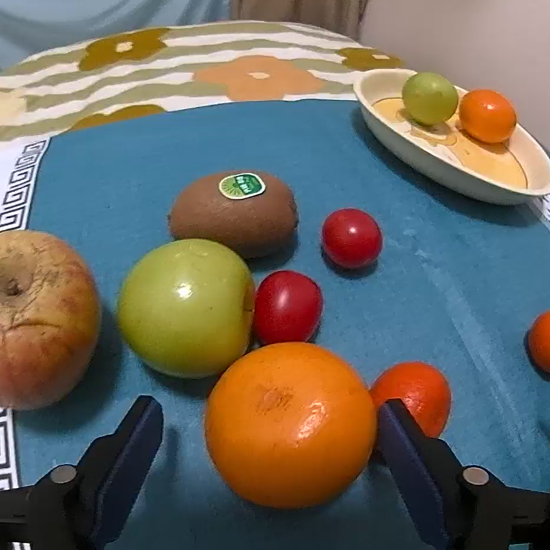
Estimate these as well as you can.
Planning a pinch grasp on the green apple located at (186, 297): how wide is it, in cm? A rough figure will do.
5
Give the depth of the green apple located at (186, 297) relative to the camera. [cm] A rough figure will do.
12
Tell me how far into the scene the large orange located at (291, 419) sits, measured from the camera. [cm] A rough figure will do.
10
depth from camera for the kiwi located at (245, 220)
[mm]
160
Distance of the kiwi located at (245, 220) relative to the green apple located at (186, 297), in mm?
58
